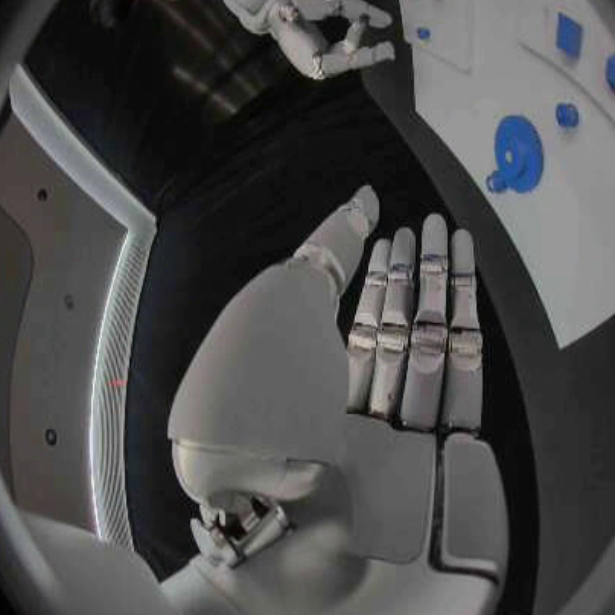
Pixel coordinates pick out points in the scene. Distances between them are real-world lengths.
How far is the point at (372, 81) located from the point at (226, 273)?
83.4 cm

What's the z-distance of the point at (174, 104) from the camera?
87.6 cm

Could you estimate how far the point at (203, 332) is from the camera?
89.3 cm

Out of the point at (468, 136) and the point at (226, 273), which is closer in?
the point at (468, 136)

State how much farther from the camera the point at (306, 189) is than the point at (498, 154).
71.6 cm

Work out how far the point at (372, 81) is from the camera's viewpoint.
41.3 cm

